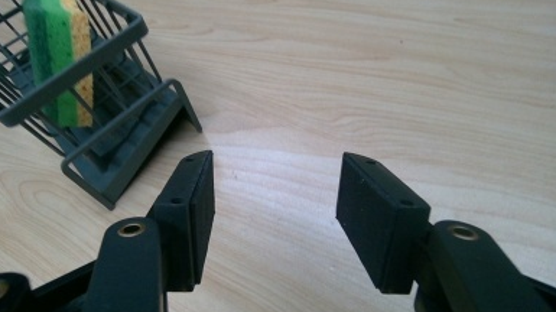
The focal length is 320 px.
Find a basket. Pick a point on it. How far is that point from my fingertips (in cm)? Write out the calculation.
Where the fingertips would meet: pixel (275, 184), depth ≈ 11.2 cm
Basket: pixel (106, 149), depth ≈ 22.5 cm
Forward = object depth − fingertip depth = 22.5 − 11.2 = 11.3 cm
Right of the fingertips ≈ -11.3 cm
Down from the fingertips ≈ -1.8 cm
Distance = √(forward² + right² + down²) = √(11.3² + (-11.3)² + (-1.8)²) = 16.1 cm
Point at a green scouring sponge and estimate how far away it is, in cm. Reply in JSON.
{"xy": [57, 20], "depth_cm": 16.7}
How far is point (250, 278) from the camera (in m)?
0.188
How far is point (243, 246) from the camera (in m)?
0.200
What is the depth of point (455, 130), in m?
0.215
